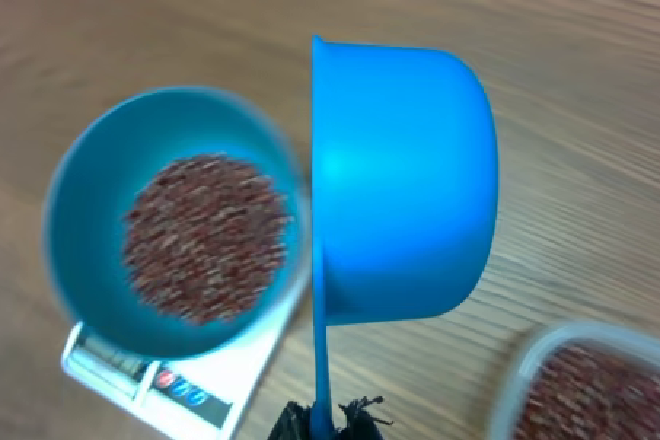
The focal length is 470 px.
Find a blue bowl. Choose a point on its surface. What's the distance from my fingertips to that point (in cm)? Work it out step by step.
Where the fingertips would meet: at (338, 433), depth ≈ 9.5 cm
Blue bowl: at (177, 123), depth ≈ 32.1 cm
Ahead = object depth - fingertip depth = 32.1 - 9.5 = 22.6 cm
Right of the fingertips ≈ -11.1 cm
Down from the fingertips ≈ -12.8 cm
Distance = √(ahead² + right² + down²) = √(22.6² + (-11.1)² + (-12.8)²) = 28.2 cm
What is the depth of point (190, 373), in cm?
35.4
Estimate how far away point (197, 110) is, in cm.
31.0
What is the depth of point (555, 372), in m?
0.305
